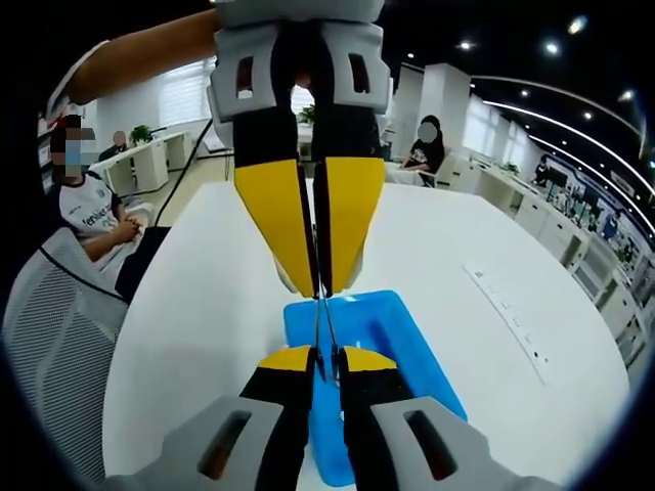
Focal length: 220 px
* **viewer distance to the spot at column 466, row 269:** 359 millimeters
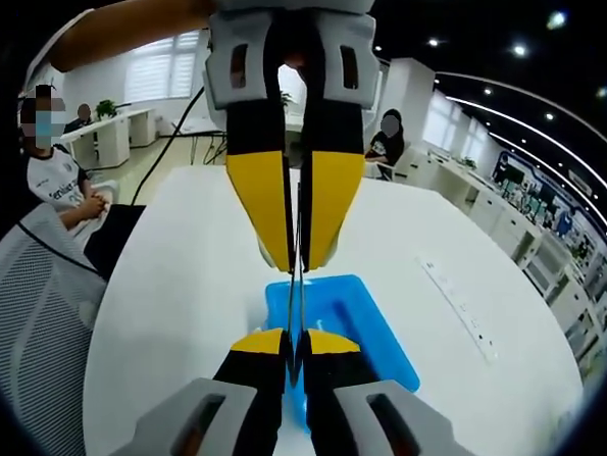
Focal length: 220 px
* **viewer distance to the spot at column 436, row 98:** 3550 millimeters
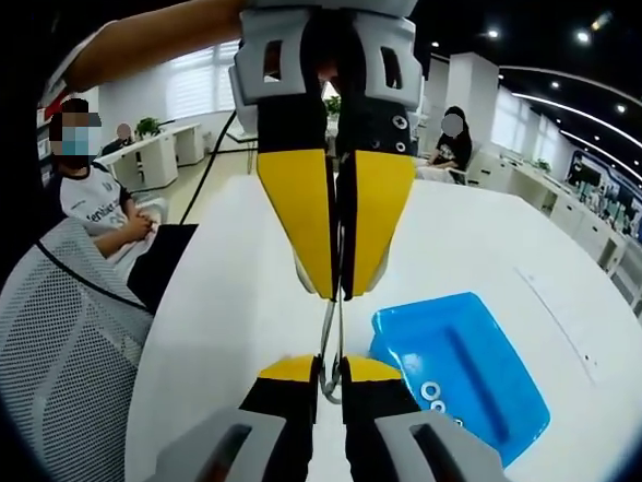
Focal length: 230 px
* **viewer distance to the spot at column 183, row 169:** 3388 millimeters
